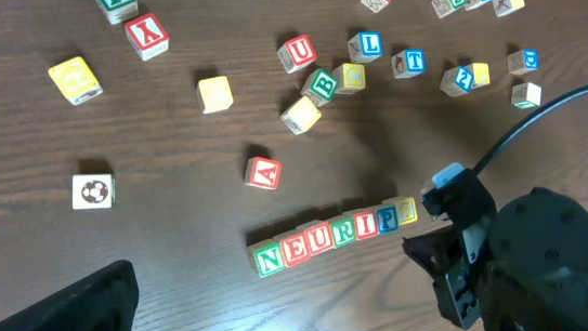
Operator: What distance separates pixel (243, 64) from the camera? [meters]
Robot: Approximately 0.407 m.
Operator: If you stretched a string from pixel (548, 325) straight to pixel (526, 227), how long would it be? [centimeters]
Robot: I get 18.6 cm.
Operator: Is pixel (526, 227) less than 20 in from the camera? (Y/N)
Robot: Y
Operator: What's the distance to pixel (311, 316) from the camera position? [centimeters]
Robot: Roughly 42.1 cm.
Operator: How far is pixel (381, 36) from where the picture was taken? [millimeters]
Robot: The depth is 477 mm.
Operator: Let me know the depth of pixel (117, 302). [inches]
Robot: About 3.6 in.
